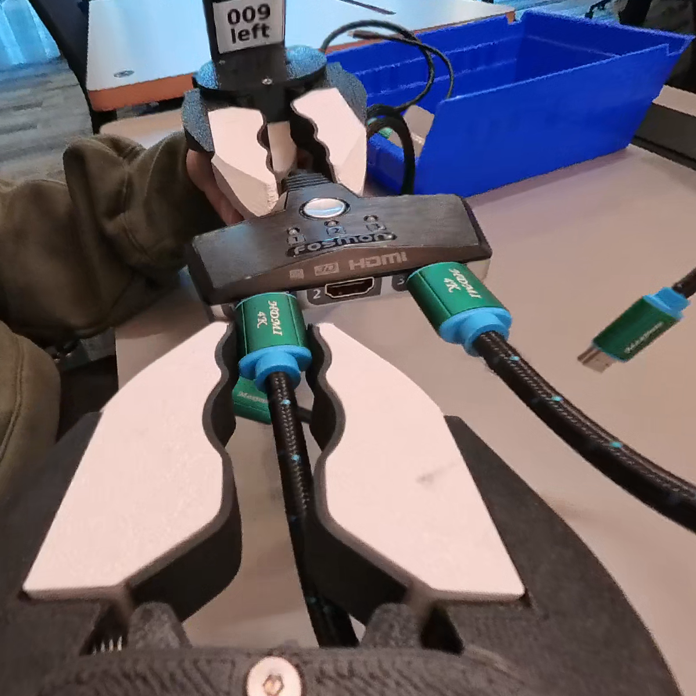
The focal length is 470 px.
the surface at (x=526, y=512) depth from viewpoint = 7.9 centimeters
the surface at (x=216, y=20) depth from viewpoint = 25.0 centimeters
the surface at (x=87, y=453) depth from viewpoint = 7.7 centimeters
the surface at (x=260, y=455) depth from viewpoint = 27.1 centimeters
